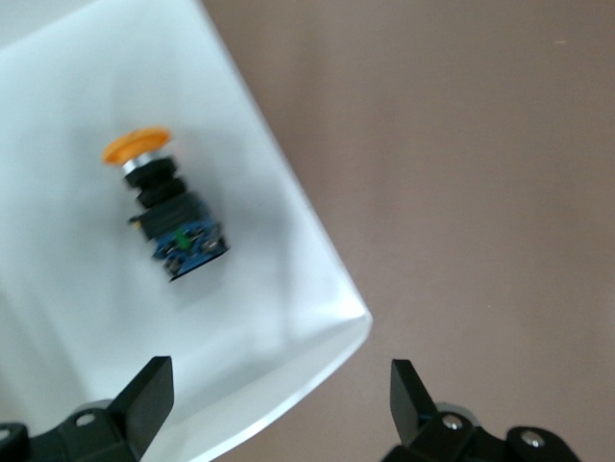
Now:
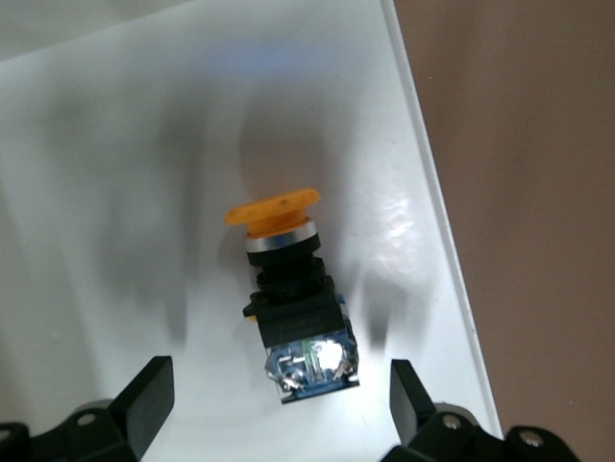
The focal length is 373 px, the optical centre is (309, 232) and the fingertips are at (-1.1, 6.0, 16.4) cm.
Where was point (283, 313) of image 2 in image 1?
[155, 212]
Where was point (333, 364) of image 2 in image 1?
[202, 242]
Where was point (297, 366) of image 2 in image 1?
[176, 251]
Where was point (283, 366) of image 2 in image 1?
[166, 251]
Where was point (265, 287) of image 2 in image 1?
[139, 196]
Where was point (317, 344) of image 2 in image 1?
[186, 230]
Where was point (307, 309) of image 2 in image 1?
[172, 205]
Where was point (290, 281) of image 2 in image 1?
[157, 188]
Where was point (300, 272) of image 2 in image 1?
[162, 181]
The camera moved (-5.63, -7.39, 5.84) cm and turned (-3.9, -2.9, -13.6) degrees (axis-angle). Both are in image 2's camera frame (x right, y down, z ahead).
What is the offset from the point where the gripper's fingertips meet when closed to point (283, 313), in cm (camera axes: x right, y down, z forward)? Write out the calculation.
In image 1: (155, 212)
Lens distortion: small
With the camera's turn undone = (155, 212) rotated by (3.9, 2.9, 13.6) degrees = (187, 154)
Disparity in y = 154 - 313 = -159 px
Pixels from centre = 154 - 232 = -78 px
Depth = (focal length * move down - pixels from centre * move ahead) / disparity = (373 * (-7.39) - (-78) * 5.84) / (-159) = (-2756.47 - (-455.52)) / (-159) = -2300.95 / (-159) = 14.5 cm
Right of the camera = (x - centre x) * depth / focal length = (283 - 309) * 14.5 / 373 = -1.0 cm
Down from the camera = (y - centre y) * depth / focal length = (313 - 232) * 14.5 / 373 = 3.1 cm
From the fingertips = (right, down, depth) - fingertips = (-1.0, 3.1, 14.5) - (-1.1, 6.0, 16.4) = (0.1, -2.9, -1.9) cm
Would closing now pinch that exact spot? no
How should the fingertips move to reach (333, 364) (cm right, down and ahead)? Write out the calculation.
In image 1: (202, 242)
Lens distortion: small
With the camera's turn undone = (202, 242) rotated by (3.9, 2.9, 13.6) degrees = (225, 194)
Disparity in y = 194 - 364 = -170 px
Pixels from centre = 194 - 232 = -38 px
Depth = (focal length * move down - pixels from centre * move ahead) / disparity = (373 * (-7.39) - (-38) * 5.84) / (-170) = (-2756.47 - (-221.92)) / (-170) = -2534.55 / (-170) = 14.9 cm
Right of the camera = (x - centre x) * depth / focal length = (333 - 309) * 14.9 / 373 = 1.0 cm
Down from the camera = (y - centre y) * depth / focal length = (364 - 232) * 14.9 / 373 = 5.3 cm
From the fingertips = (right, down, depth) - fingertips = (1.0, 5.3, 14.9) - (-1.1, 6.0, 16.4) = (2.1, -0.7, -1.5) cm
Would closing now pinch that exact spot? maybe
